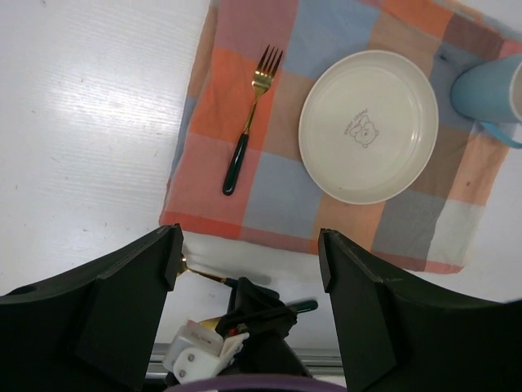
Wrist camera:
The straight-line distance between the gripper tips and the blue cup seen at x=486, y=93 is forty centimetres.
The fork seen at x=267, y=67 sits thirty centimetres from the gripper's fingertips.
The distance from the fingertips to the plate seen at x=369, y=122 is thirty-five centimetres.
